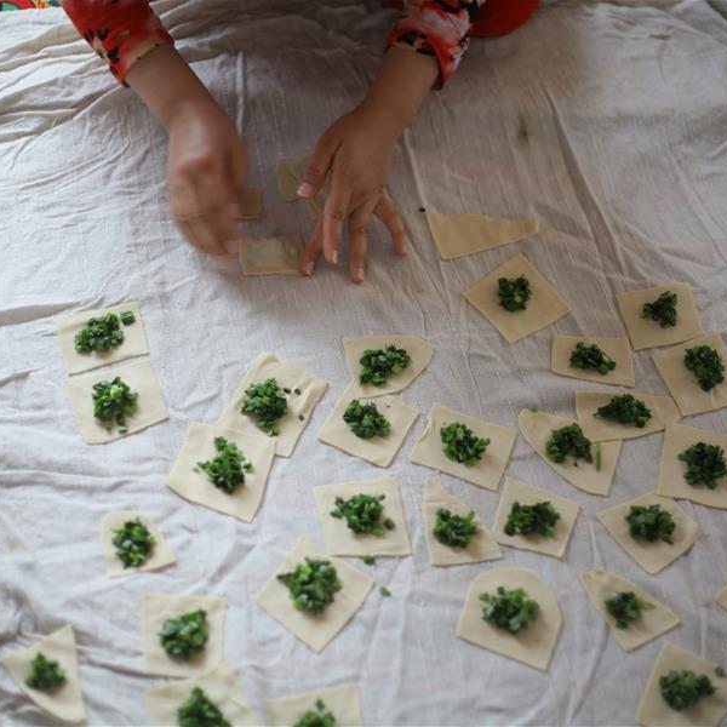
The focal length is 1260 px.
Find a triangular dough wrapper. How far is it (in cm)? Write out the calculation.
Pixel: (475, 233)
Edges: (431, 234), (539, 229)
Size in pixels = √((539 − 431)² + (234 − 229)²) = 108 px
True size ≈ 9.6 cm
Depth = focal length × true size / size in pixels = 1260 × 9.6 / 108 = 112.0 cm
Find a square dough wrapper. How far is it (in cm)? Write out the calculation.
Pixel: (332, 612)
Edges: (257, 604), (368, 594)
Size in pixels = √((368 − 257)² + (604 − 594)²) = 111 px
True size ≈ 8.2 cm
Depth = focal length × true size / size in pixels = 1260 × 8.2 / 111 = 93.1 cm
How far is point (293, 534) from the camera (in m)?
0.95
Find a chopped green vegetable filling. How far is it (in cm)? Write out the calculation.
Pixel: (312, 584)
Edges: (280, 582), (342, 584)
Size in pixels = √((342 − 280)² + (584 − 582)²) = 62 px
True size ≈ 4.5 cm
Depth = focal length × true size / size in pixels = 1260 × 4.5 / 62 = 91.5 cm
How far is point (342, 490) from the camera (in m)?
0.97
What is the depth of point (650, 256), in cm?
111.4
